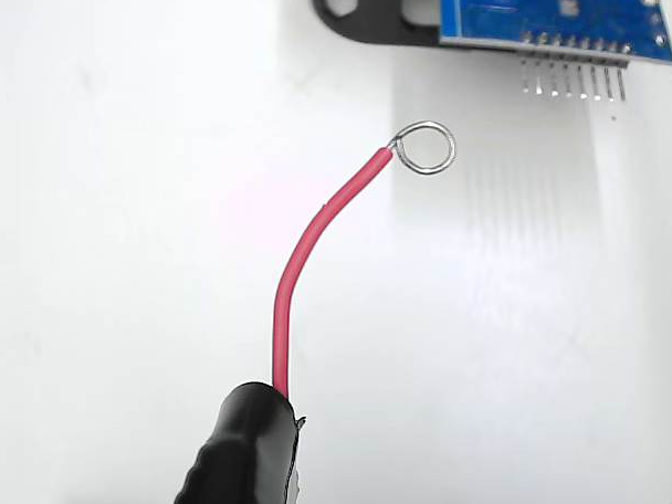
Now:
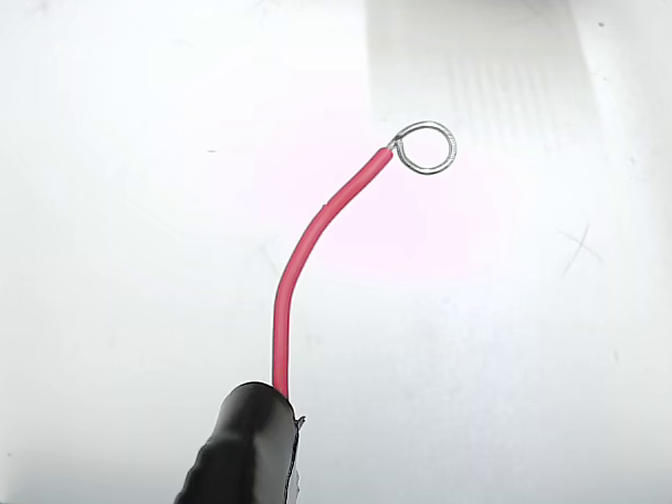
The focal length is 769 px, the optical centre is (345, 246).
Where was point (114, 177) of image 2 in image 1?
[159, 266]
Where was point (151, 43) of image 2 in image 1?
[191, 130]
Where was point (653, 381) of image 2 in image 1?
[621, 467]
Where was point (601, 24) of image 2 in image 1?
[614, 118]
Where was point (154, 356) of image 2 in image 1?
[196, 432]
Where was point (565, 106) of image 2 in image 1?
[570, 206]
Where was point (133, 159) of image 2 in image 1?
[176, 250]
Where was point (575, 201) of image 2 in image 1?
[569, 302]
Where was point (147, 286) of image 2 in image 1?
[190, 370]
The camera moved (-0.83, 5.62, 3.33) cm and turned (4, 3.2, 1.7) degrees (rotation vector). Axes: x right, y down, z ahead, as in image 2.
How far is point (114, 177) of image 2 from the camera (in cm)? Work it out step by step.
In image 1: (159, 266)
Lens distortion: too large to triangulate
Depth ≈ 26.3 cm
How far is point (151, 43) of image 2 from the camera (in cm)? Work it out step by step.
In image 1: (191, 130)
Lens distortion: too large to triangulate
Depth ≈ 29.1 cm
